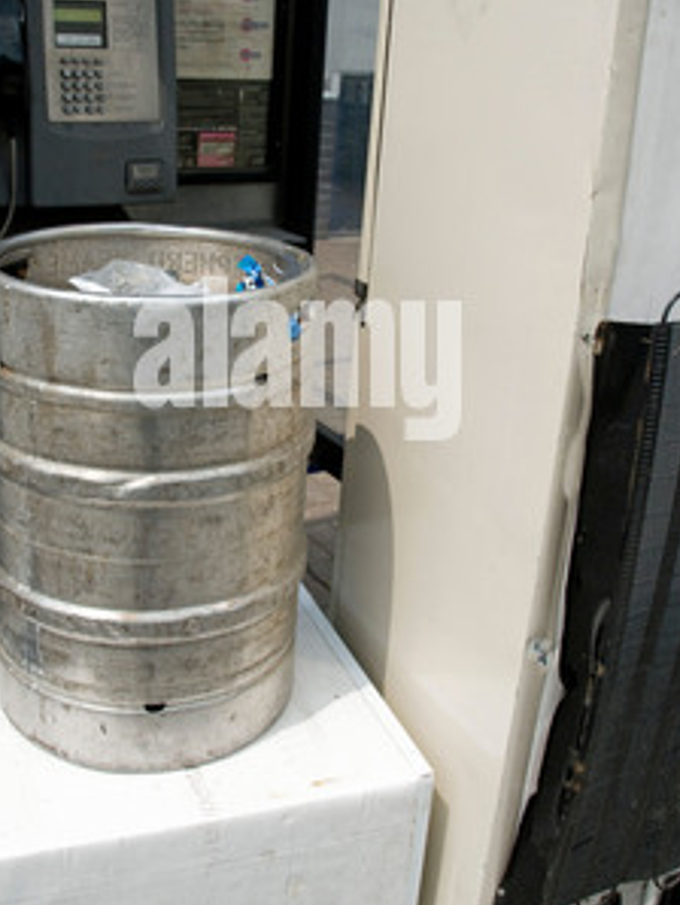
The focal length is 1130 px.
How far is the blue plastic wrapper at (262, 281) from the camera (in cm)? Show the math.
Opposite edges: (237, 266), (300, 335)
Physical span: about 14.1 cm
Span in pixels = sqrt((300 - 237)^2 + (335 - 266)^2) = 93 px
Depth = focal length * physical span / span in pixels = 1130 * 14.1 / 93 = 171.3 cm
